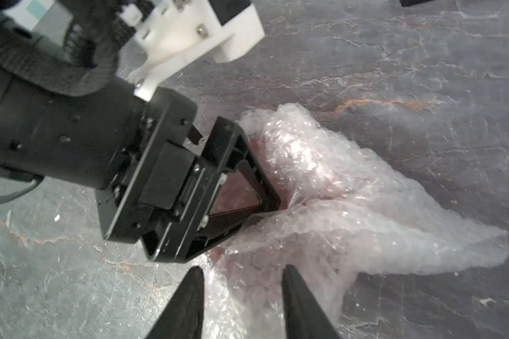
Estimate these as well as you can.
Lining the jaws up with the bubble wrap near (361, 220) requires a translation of 0.051 m to the right and 0.017 m up.
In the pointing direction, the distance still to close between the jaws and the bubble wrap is 0.017 m.
